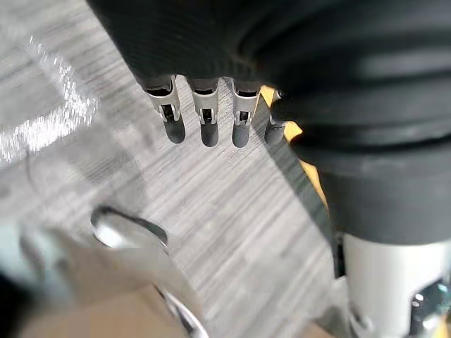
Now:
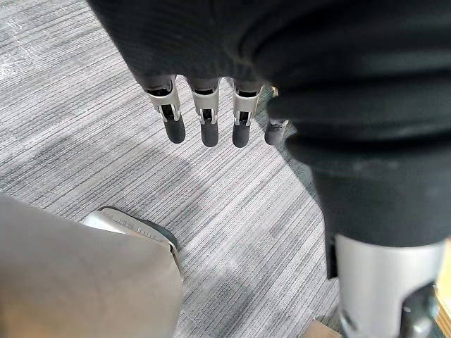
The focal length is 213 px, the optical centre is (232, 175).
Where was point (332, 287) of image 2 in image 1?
[326, 294]
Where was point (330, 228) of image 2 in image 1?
on the gripper
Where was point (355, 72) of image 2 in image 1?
on the gripper
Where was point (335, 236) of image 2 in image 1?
on the gripper
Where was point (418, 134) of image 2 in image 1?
on the gripper
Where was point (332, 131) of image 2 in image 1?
on the gripper
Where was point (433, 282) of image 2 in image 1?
on the gripper
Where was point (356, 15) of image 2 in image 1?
on the gripper
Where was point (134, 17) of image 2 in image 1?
on the gripper
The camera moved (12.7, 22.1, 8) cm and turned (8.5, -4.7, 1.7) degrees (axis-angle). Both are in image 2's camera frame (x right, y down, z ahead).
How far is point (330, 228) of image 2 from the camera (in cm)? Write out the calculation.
Same point in image 1: it moves with the camera, so can't triangulate
Depth by eye ≈ 7.1 cm
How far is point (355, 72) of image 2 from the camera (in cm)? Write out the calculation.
Same point in image 1: it moves with the camera, so can't triangulate
Depth by eye ≈ 4.9 cm
